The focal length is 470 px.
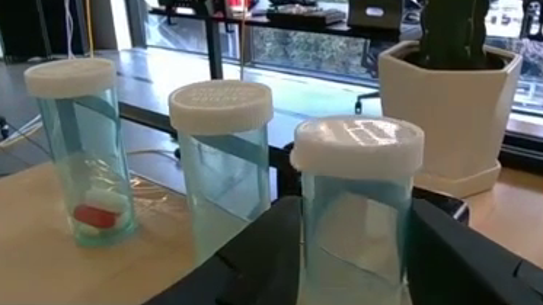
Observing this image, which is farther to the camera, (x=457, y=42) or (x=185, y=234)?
(x=457, y=42)

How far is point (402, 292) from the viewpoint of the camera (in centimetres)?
10.3

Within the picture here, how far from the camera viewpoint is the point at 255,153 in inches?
4.92

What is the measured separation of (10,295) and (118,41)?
4716 mm

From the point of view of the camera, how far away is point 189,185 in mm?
131

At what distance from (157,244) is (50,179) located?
0.266 feet

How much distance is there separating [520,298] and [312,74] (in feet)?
11.99

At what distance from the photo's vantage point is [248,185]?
0.13m

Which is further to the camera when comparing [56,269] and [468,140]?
[468,140]

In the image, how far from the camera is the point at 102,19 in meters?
4.40

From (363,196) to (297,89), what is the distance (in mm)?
3558

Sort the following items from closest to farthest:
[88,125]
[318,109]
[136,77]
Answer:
[88,125] < [318,109] < [136,77]

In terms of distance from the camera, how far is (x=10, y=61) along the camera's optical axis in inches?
167.92

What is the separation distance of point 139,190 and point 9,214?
0.05 metres

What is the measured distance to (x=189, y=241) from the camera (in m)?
0.17

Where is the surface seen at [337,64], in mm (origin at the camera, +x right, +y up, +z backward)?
(497, 663, -3502)

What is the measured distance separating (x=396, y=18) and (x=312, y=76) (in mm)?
1901

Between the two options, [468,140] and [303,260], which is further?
[468,140]

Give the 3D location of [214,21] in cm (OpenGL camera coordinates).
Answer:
(-28.5, 67.5, -242.4)

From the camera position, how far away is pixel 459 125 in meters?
0.45

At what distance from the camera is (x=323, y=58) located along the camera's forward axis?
3.55 meters

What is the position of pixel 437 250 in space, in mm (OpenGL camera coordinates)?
(29, -17, -81)

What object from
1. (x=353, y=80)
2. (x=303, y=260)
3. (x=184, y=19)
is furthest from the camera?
(x=353, y=80)
